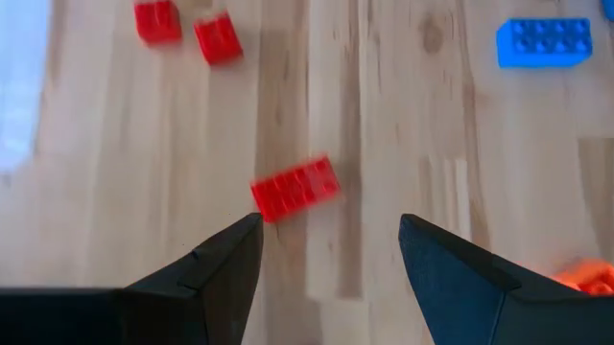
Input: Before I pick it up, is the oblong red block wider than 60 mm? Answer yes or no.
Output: no
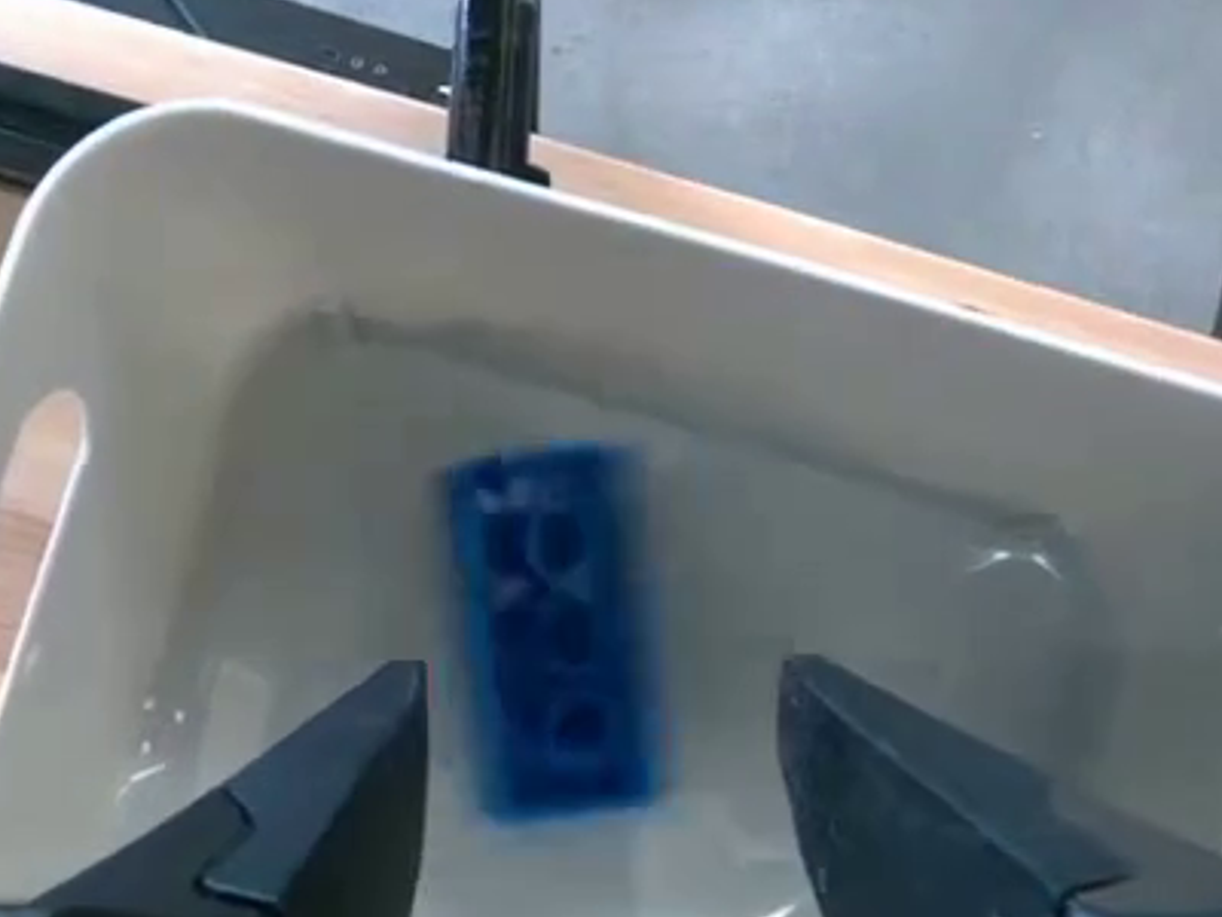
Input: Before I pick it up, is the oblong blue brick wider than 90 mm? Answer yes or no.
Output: no
